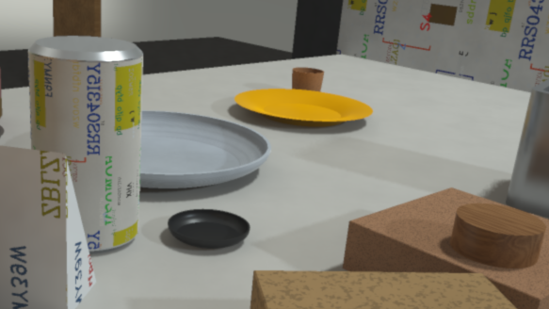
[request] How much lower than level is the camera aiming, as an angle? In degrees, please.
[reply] 17 degrees.
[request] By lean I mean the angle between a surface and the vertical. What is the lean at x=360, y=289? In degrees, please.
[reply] 90 degrees.
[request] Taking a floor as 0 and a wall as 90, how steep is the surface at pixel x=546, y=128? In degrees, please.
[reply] 90 degrees.
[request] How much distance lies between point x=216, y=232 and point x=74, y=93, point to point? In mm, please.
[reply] 136 mm.
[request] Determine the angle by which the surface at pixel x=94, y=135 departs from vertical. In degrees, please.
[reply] 0 degrees.
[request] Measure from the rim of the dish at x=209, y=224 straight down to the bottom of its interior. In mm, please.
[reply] 7 mm.
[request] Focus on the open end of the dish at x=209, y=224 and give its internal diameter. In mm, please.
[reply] 52 mm.
